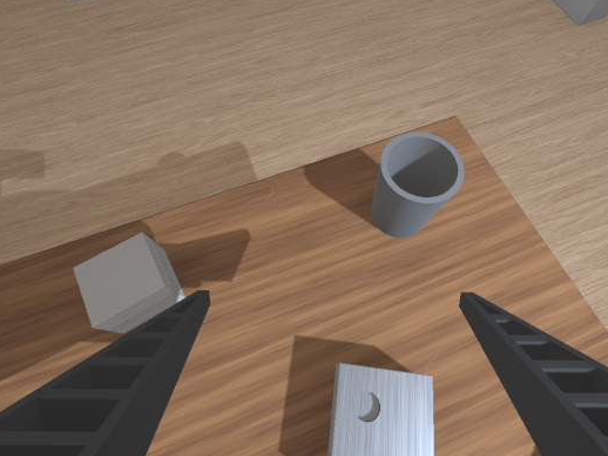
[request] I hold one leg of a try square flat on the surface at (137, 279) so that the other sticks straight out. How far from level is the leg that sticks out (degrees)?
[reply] 90
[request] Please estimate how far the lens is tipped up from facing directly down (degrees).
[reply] 22
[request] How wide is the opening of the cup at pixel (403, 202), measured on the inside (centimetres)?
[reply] 4.5
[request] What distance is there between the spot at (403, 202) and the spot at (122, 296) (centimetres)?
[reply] 18.6
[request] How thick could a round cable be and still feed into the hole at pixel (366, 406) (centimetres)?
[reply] 1.5
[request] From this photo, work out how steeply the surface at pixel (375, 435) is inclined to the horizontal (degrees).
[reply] 0
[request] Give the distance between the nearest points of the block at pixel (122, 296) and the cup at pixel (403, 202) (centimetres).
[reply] 15.3
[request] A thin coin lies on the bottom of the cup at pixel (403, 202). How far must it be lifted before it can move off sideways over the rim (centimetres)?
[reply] 6.7
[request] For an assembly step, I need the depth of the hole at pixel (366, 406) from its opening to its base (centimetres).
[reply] 0.5
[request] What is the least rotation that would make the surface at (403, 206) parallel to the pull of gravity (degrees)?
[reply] 3
